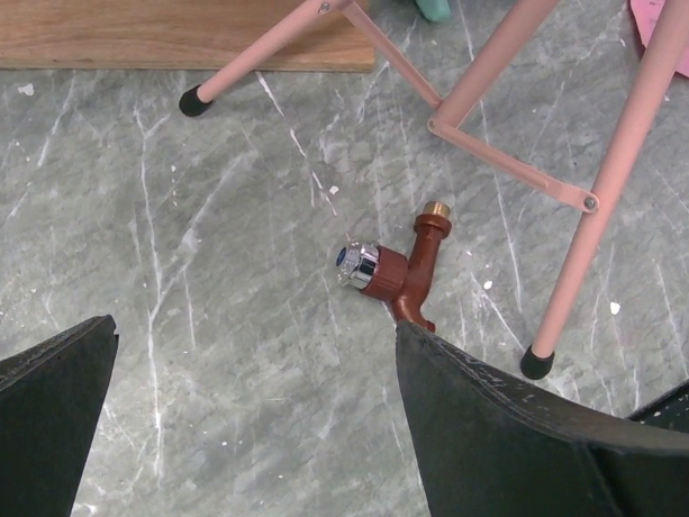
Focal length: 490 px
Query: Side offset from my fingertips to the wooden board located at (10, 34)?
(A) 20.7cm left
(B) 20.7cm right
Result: (A)
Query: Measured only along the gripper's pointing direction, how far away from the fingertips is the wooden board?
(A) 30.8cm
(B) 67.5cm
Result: (A)
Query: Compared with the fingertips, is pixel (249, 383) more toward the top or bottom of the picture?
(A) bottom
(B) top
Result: (A)
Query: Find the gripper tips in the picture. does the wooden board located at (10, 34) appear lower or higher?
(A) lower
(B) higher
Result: (B)
